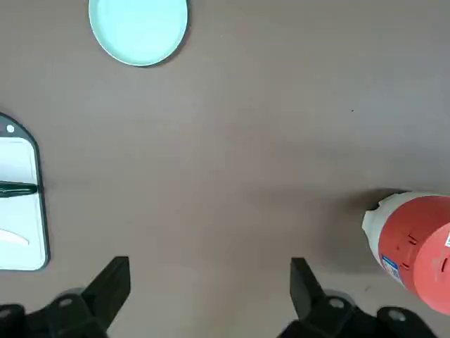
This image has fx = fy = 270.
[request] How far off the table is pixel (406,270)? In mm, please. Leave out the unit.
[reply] 164
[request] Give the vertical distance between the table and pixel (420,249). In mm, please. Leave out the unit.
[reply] 177
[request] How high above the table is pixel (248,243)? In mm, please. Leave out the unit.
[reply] 0
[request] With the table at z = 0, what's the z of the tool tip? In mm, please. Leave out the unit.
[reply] 418
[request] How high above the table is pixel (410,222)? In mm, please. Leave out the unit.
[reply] 131
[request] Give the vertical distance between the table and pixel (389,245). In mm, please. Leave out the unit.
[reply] 117
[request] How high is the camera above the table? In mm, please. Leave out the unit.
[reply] 561
